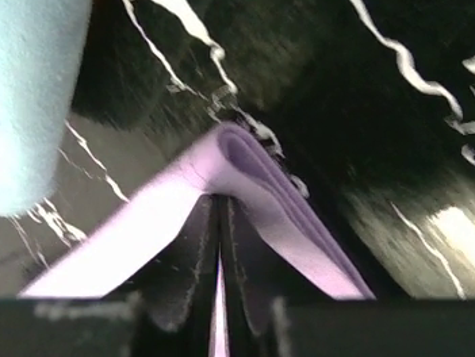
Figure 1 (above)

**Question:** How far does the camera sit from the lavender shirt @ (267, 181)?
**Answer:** Approximately 14 centimeters

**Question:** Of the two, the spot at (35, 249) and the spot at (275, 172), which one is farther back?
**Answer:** The spot at (35, 249)

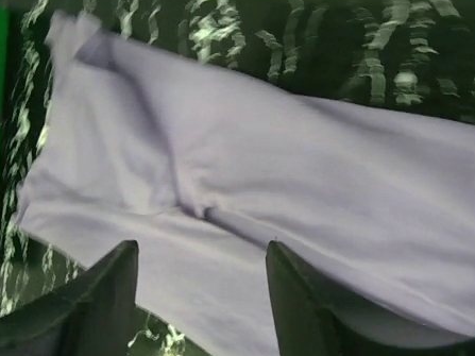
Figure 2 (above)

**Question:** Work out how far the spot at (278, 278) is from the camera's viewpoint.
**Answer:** Approximately 13 centimeters

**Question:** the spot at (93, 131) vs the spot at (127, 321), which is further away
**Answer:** The spot at (93, 131)

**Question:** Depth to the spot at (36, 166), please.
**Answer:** Approximately 46 centimeters

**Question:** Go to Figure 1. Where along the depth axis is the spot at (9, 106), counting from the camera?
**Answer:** Approximately 11 centimeters

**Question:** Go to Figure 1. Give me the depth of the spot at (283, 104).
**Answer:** Approximately 13 centimeters

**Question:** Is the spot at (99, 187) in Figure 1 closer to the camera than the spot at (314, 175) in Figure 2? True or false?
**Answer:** True

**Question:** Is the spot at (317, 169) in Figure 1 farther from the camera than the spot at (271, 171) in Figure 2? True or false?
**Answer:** False

